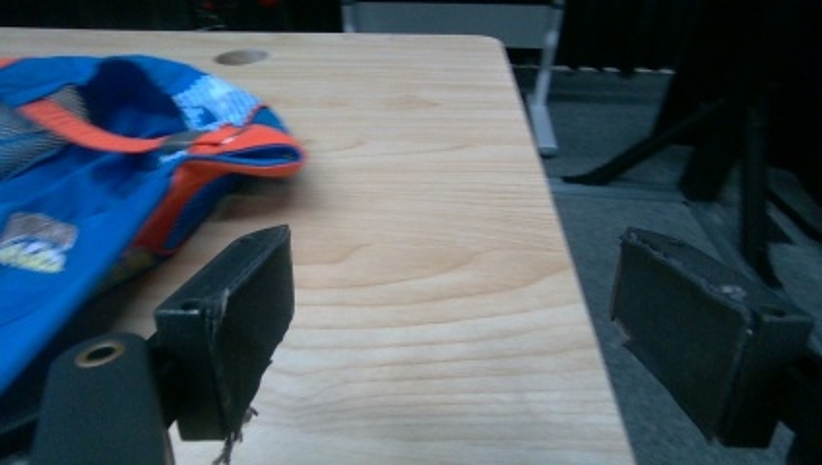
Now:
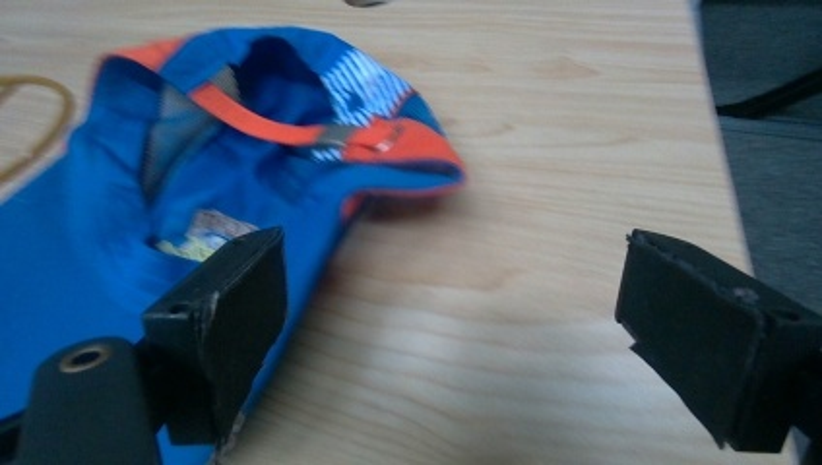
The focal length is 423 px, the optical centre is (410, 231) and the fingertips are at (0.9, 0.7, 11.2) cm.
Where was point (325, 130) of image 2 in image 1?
[172, 136]
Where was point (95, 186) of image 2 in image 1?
out of view
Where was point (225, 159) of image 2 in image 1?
[61, 173]
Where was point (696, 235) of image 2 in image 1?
[519, 205]
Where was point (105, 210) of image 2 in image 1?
out of view
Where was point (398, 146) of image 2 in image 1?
[241, 138]
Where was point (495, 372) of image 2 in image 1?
[341, 330]
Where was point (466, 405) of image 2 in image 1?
[308, 362]
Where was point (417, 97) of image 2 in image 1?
[268, 109]
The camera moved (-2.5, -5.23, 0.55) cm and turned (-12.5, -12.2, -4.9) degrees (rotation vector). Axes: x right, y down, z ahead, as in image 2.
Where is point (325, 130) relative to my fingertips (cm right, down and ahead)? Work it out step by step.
Same point in image 1: (172, 136)
Lens distortion: small
With the camera's turn undone = (172, 136) rotated by (12.5, 12.2, 4.9) degrees = (279, 29)
Parallax in y = 29 - 130 = -101 px
Pixels from centre = 29 - 231 = -202 px
Depth = (focal length · move down - pixels from centre · move ahead) / parallax = (423 · (-5.23) - (-202) · 0.55) / (-101) = (-2212.29 - (-111.1)) / (-101) = -2101.19 / (-101) = 20.8 cm
Right of the camera = (x - centre x) · depth / focal length = (325 - 410) · 20.8 / 423 = -4.2 cm
Down from the camera = (y - centre y) · depth / focal length = (130 - 231) · 20.8 / 423 = -5.0 cm
From the fingertips = (right, down, depth) - fingertips = (-4.2, -5.0, 20.8) - (0.9, 0.7, 11.2) = (-5.1, -5.7, 9.6) cm
Would closing now pinch that exact spot? no
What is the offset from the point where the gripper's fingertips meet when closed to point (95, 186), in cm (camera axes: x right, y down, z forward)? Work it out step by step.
Same point in image 1: out of view, so can't triangulate
Depth ≈ 20.4 cm
Right of the camera = (x - centre x) · depth / focal length = (95 - 410) · 20.4 / 423 = -15.2 cm
Down from the camera = (y - centre y) · depth / focal length = (186 - 231) · 20.4 / 423 = -2.2 cm
From the fingertips = (right, down, depth) - fingertips = (-15.2, -2.2, 20.4) - (0.9, 0.7, 11.2) = (-16.1, -2.9, 9.2) cm
Would closing now pinch that exact spot? no
